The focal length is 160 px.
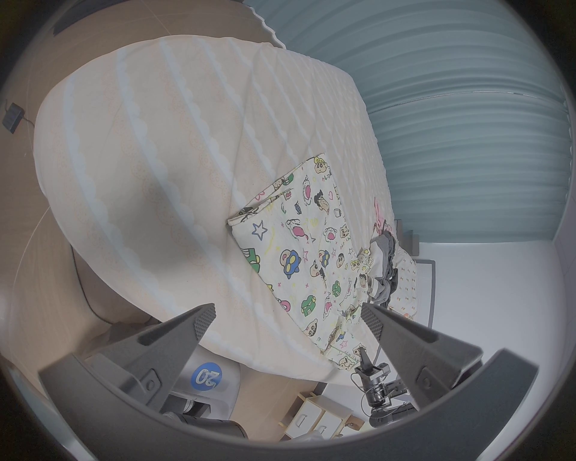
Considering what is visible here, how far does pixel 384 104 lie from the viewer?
928mm

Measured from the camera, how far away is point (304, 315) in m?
0.30

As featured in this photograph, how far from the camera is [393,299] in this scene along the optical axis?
3.692ft

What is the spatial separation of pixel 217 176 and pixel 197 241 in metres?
0.09

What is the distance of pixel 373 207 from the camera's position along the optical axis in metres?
0.73

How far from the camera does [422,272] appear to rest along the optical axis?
4.514 feet

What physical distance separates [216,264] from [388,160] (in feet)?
5.52

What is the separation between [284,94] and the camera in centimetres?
28.4

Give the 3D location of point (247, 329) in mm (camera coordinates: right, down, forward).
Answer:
(-61, 153, 213)

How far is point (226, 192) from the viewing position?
197mm

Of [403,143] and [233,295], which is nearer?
[233,295]

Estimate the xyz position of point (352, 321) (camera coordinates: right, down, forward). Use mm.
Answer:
(232, 322, 479)

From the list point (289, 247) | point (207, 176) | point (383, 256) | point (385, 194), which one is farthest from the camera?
point (385, 194)

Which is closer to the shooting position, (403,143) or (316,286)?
(316,286)

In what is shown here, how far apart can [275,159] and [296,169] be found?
5.3 centimetres

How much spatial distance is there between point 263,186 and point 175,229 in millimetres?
145

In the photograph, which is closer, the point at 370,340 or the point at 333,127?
the point at 333,127

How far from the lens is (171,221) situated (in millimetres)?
147

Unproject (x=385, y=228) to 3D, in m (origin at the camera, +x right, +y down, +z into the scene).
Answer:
(0.581, -0.009, 0.826)

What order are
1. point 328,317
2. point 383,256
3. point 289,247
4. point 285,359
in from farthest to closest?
point 383,256 > point 328,317 > point 285,359 > point 289,247

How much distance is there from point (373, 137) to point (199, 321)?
1336 mm

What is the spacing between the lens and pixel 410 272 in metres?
1.34

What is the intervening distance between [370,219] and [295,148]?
1.802 feet
